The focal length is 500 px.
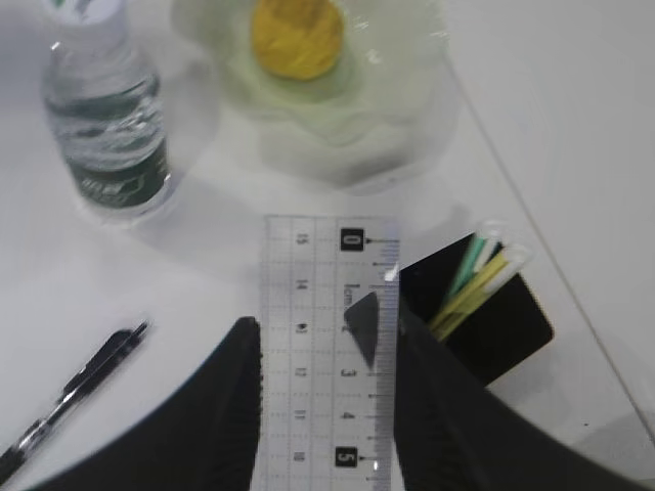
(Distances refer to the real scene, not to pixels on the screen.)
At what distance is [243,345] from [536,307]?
236 millimetres

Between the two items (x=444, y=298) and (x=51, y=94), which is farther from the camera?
(x=444, y=298)

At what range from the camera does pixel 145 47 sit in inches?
16.09

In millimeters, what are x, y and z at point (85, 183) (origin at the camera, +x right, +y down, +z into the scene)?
(-143, -25, 296)

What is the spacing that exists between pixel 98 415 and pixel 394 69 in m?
0.345

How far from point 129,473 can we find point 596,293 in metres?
0.443

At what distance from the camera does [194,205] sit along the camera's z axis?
14.62 inches

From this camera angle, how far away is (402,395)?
0.102 metres

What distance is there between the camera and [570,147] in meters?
0.481

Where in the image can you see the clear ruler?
[329,297]

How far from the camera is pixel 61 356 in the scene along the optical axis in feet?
1.032

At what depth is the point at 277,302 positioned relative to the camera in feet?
0.404

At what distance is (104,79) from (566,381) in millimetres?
377

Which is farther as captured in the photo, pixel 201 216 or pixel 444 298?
pixel 201 216

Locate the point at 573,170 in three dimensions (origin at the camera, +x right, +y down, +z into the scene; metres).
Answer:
(0.227, -0.052, 0.472)

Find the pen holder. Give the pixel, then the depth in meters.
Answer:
(496,323), 0.305 meters

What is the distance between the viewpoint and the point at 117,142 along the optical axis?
0.259 metres

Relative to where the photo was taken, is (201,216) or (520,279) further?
(201,216)

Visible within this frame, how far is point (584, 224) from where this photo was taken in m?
0.452
